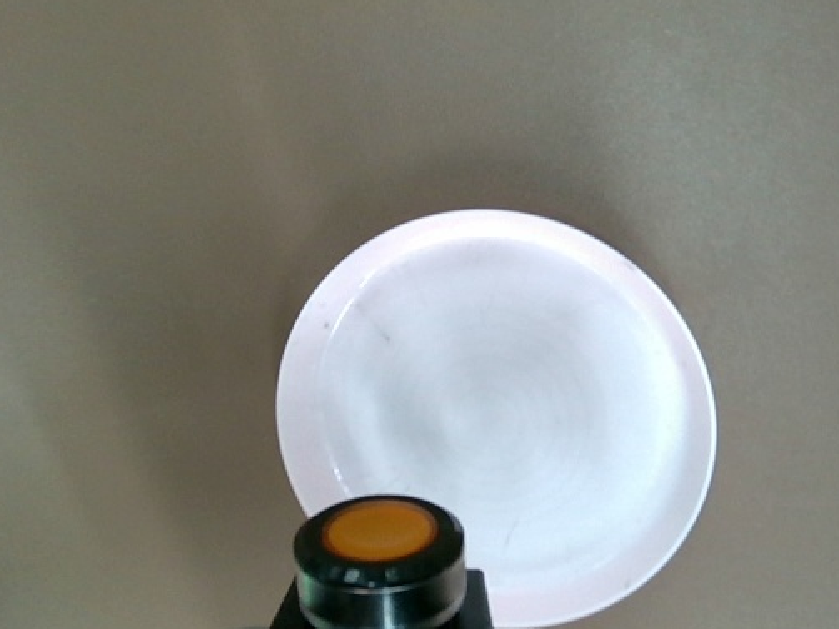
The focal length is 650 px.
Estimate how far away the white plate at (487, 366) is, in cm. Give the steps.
Physical size ≈ 18.4 cm
Edges: (313, 294), (693, 520)
Size in the image = sqrt((693 - 313)^2 + (520 - 294)^2) = 442 px
Distance from the camera = focal length * physical size / size in the image = 650 * 18.4 / 442 = 27.1 cm
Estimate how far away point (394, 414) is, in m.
0.296
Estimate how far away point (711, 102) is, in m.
0.237
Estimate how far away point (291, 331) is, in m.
0.300
